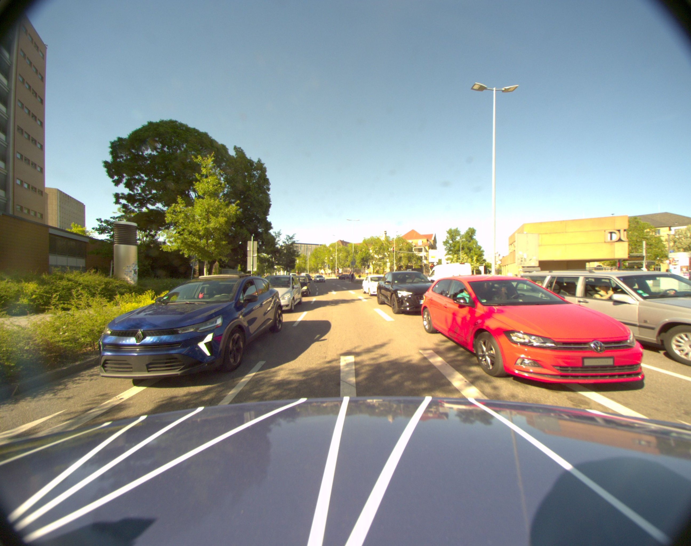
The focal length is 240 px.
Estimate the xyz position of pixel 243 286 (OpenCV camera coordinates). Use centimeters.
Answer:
(-223, 23, 521)

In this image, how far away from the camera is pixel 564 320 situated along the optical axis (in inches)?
134

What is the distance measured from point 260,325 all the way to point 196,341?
6.73 feet

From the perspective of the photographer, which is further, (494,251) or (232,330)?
(494,251)

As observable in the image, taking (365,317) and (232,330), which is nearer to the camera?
(232,330)

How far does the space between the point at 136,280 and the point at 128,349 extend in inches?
542

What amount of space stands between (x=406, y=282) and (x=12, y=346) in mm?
10665

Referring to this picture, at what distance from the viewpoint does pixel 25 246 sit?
51.3ft

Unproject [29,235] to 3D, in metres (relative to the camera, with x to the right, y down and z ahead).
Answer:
(-20.83, -2.64, 15.94)

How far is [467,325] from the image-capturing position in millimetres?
4012

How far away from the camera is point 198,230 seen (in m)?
8.66

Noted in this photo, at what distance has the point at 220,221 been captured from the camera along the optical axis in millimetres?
9107

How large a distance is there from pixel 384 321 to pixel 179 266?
1431 inches

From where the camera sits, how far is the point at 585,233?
27772mm

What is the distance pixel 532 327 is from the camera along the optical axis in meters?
3.24

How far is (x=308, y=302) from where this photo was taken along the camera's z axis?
14660 mm

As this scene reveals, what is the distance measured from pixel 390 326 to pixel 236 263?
3239cm

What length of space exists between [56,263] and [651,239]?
131 meters

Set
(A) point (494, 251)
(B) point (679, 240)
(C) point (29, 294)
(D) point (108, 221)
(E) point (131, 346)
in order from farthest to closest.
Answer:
(B) point (679, 240) → (D) point (108, 221) → (A) point (494, 251) → (C) point (29, 294) → (E) point (131, 346)

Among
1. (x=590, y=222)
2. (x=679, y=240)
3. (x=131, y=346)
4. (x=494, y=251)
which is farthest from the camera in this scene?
(x=679, y=240)

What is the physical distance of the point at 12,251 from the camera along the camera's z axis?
48.0 ft

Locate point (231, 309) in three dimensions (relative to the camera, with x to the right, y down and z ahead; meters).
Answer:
(-2.05, 0.60, 4.33)
